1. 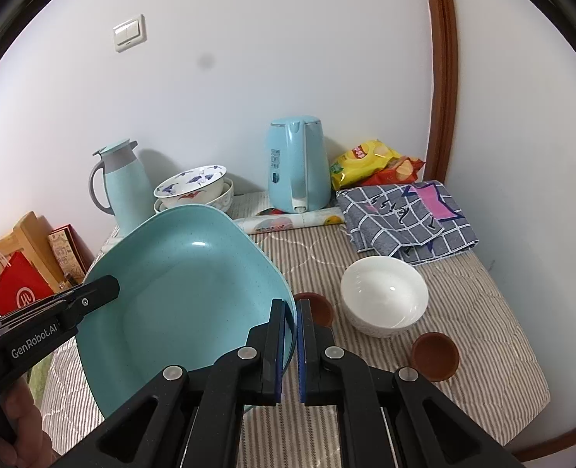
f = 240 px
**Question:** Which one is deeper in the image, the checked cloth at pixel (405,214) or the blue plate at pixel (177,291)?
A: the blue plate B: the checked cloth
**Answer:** B

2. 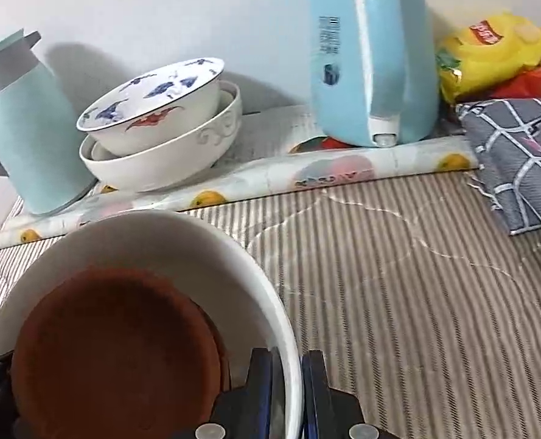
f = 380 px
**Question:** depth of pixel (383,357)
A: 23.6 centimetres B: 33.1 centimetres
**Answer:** A

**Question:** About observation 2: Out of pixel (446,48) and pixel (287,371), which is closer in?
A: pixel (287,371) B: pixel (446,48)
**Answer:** A

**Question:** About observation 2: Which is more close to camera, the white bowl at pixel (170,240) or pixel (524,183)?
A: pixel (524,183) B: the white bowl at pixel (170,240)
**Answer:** B

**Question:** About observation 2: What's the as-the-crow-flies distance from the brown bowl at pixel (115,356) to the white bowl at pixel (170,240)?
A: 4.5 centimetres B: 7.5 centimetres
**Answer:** A

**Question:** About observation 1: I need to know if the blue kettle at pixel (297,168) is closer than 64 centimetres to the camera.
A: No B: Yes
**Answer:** B

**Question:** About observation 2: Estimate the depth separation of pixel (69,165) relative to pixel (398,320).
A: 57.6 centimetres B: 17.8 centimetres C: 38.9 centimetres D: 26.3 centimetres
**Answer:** B

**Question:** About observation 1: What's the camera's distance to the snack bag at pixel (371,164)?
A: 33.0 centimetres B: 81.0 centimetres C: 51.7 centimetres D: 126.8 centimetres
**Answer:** C

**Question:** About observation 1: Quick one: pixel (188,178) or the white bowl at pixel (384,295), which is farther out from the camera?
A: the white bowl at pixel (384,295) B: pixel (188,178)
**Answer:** B

